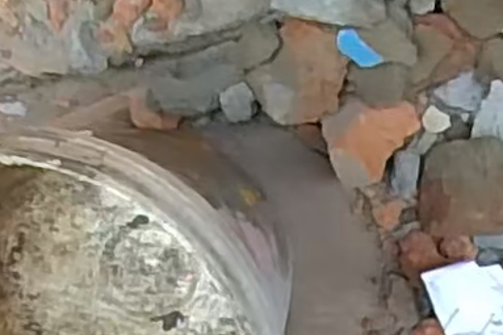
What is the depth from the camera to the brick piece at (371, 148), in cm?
78.8
